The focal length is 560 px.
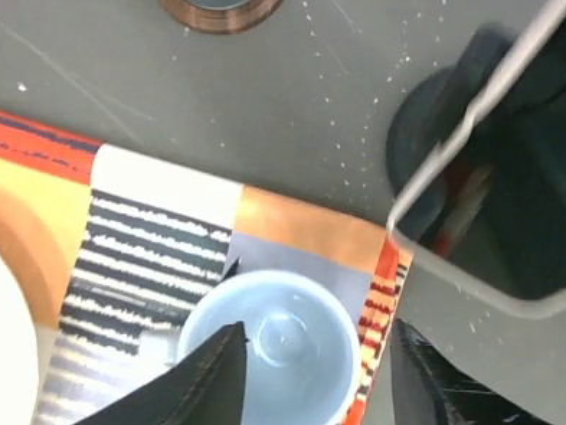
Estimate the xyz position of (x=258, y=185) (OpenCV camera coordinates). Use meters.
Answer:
(-0.015, -0.017, 0.365)

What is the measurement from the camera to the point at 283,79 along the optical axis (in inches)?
14.52

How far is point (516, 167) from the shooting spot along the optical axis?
0.172m

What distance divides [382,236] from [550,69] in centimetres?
20.5

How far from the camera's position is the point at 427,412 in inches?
3.66

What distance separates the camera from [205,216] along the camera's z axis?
0.353 metres

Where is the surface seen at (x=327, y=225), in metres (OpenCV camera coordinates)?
(0.027, 0.008, 0.343)

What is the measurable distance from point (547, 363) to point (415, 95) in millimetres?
190

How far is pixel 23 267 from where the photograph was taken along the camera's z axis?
14.37 inches

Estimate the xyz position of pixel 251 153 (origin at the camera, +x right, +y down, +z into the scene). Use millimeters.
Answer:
(-20, -37, 367)

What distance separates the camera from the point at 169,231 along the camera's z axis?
1.176 feet

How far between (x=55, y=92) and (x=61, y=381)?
18.6 centimetres

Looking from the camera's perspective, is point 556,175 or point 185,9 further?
point 185,9

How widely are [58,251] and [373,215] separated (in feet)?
0.663

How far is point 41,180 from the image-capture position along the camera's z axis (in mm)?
363

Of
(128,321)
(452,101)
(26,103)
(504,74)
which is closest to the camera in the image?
(504,74)

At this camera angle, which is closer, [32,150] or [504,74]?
[504,74]

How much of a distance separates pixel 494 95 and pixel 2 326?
31.0 cm

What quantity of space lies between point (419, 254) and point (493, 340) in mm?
143

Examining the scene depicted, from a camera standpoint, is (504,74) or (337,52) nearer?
(504,74)

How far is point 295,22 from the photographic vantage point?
14.62 inches

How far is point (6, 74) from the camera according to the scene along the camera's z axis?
1.255 ft

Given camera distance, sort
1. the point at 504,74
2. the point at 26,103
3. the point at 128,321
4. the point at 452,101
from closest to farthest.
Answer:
the point at 504,74 < the point at 452,101 < the point at 128,321 < the point at 26,103
